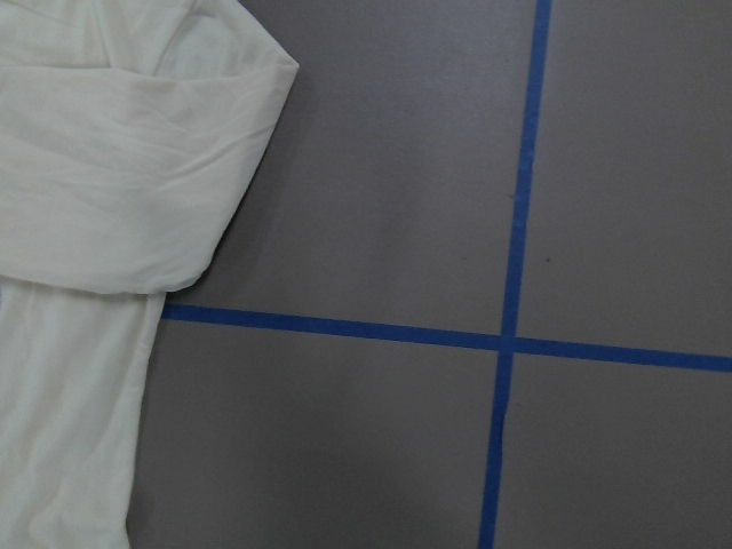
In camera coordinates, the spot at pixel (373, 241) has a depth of 33.9cm.
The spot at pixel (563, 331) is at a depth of 34.1cm.
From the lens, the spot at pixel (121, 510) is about 32.7cm away.
